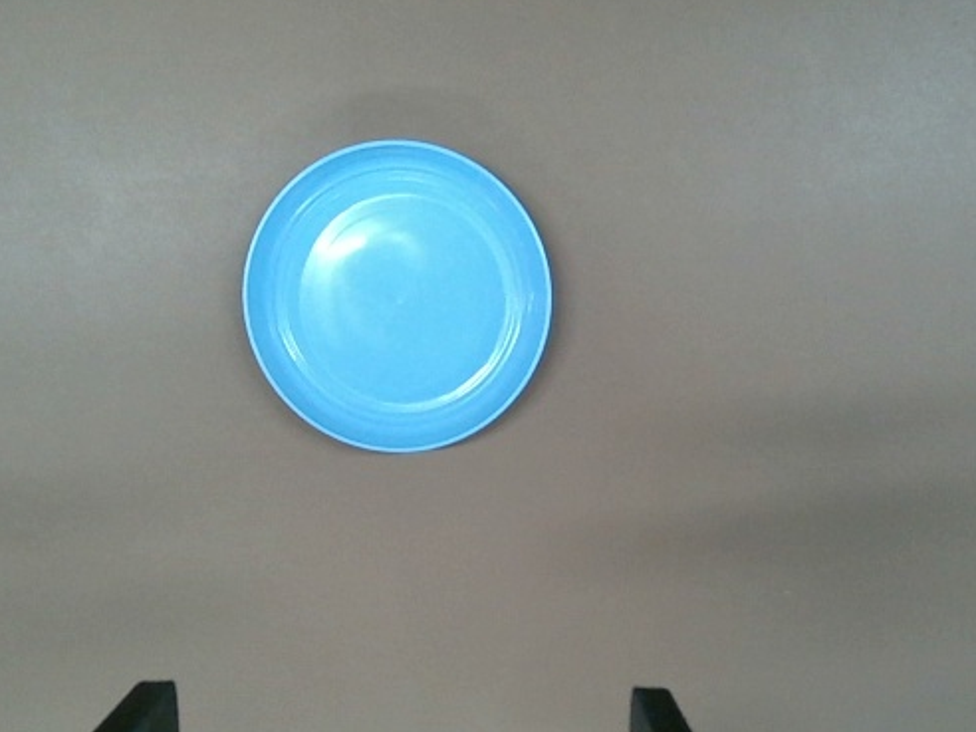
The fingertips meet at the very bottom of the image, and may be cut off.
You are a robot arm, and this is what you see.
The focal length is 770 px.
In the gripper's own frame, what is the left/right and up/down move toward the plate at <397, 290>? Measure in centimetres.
2.8 cm left, 10.6 cm up
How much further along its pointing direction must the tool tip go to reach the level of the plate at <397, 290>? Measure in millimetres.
361 mm
